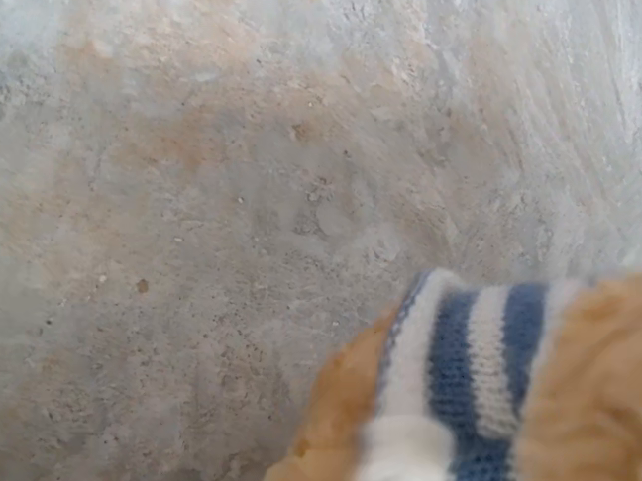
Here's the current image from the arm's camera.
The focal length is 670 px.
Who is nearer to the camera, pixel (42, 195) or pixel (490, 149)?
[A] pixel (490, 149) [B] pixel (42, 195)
B

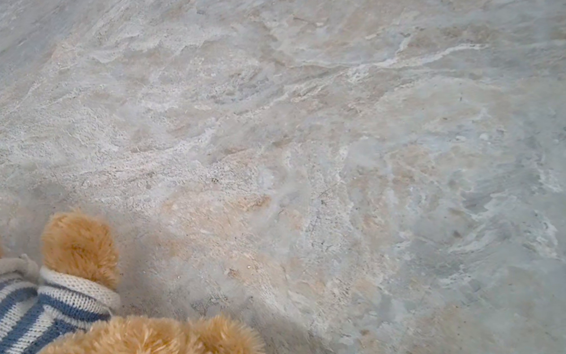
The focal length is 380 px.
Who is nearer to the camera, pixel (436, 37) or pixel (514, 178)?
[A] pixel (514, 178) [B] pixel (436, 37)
A

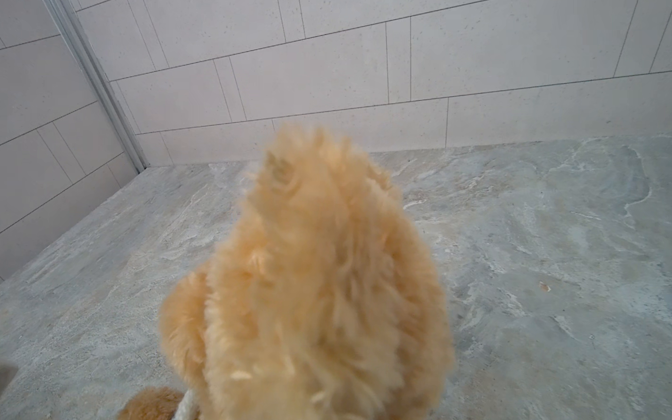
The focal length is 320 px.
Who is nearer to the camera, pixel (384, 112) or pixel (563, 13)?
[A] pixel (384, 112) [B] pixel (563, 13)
B

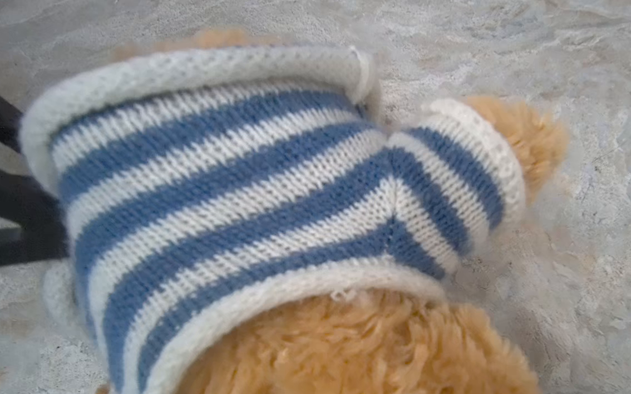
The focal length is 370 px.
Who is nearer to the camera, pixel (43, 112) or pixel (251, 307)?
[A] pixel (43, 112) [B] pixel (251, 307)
B

